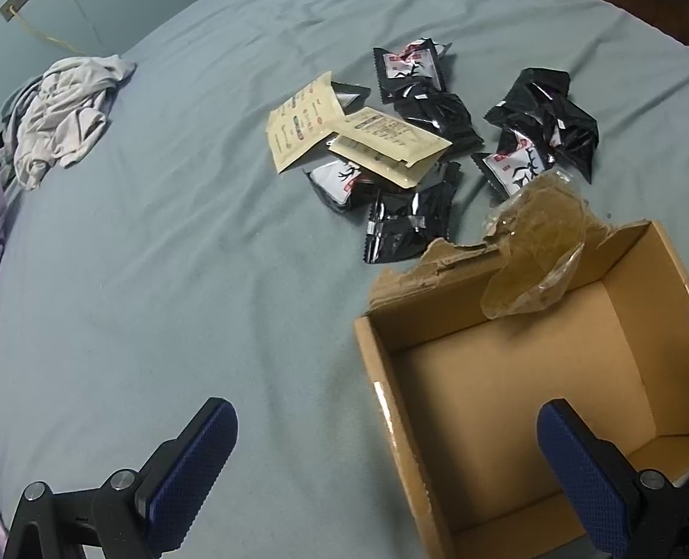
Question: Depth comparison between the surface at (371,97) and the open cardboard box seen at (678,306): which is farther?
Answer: surface at (371,97)

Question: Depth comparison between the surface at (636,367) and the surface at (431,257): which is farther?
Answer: surface at (636,367)

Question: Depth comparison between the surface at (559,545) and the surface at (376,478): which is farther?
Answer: surface at (376,478)

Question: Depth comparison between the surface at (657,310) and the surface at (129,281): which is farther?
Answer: surface at (129,281)

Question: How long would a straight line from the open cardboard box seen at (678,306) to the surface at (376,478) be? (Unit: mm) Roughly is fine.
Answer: 205

